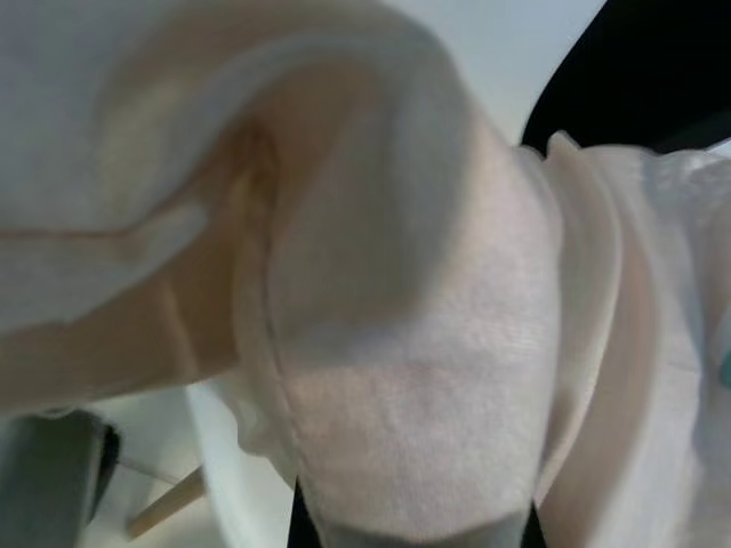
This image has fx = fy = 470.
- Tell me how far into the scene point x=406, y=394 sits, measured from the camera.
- about 6 centimeters
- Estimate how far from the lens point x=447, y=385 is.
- about 7 centimeters
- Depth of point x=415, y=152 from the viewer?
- about 7 centimeters
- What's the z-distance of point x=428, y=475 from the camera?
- about 6 centimeters
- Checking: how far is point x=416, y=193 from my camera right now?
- about 7 centimeters
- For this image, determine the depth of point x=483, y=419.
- about 7 centimeters
